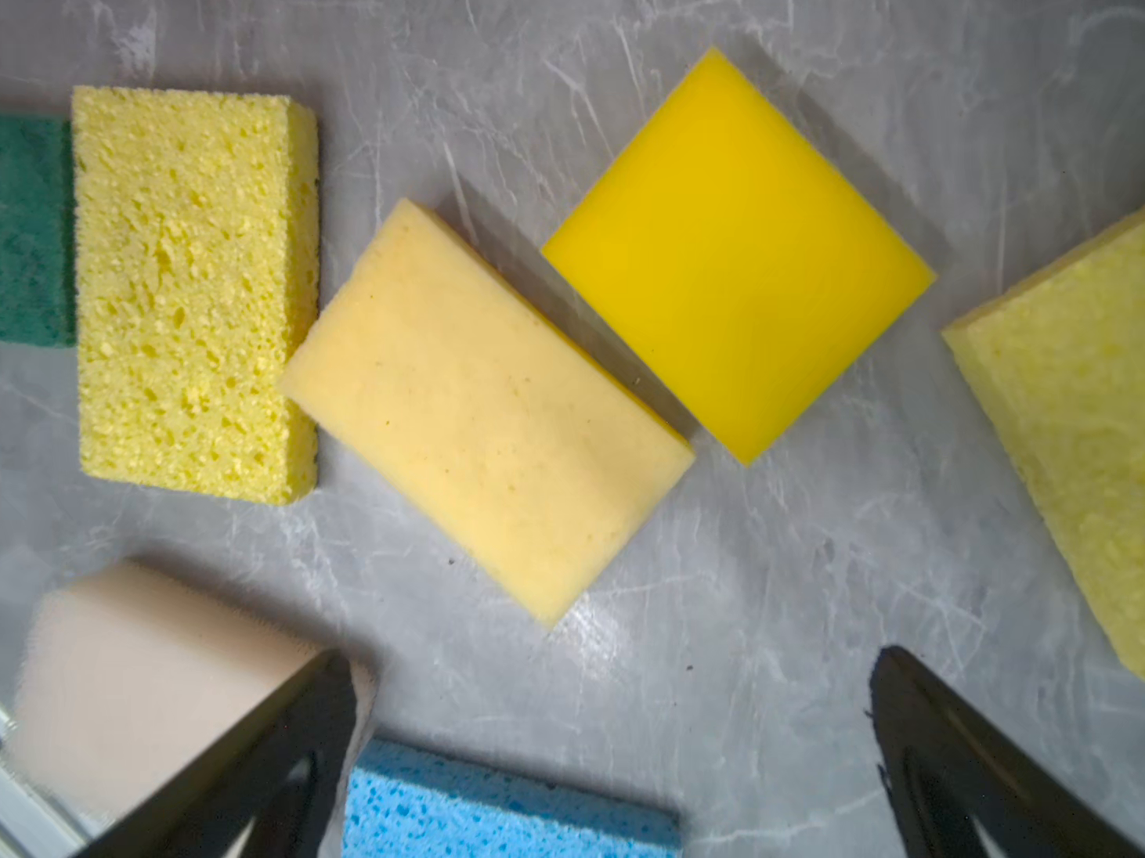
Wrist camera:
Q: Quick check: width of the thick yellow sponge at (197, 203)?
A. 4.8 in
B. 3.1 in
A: B
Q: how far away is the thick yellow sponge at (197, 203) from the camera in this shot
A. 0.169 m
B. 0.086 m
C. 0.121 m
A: A
